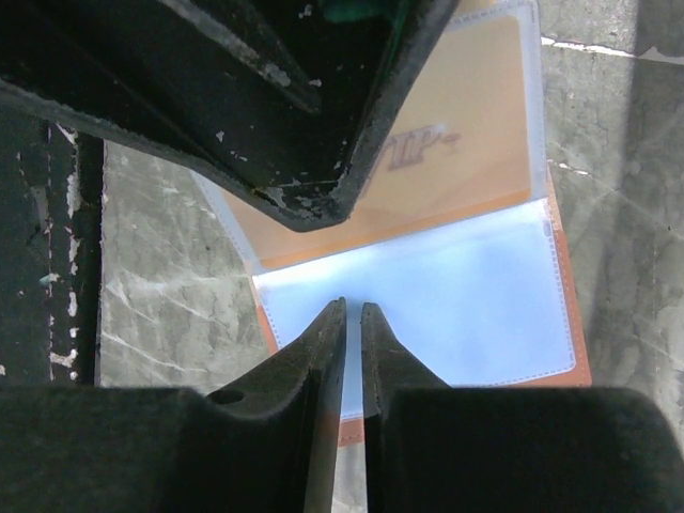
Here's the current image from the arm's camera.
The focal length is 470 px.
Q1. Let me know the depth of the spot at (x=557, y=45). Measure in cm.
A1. Around 13.6cm.

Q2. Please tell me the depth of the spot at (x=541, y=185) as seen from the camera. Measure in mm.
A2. 143mm, roughly.

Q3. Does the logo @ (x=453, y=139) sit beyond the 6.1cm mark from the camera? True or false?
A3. True

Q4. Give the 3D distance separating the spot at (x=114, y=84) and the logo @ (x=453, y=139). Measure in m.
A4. I get 0.103m.

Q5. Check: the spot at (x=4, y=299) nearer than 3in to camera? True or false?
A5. False

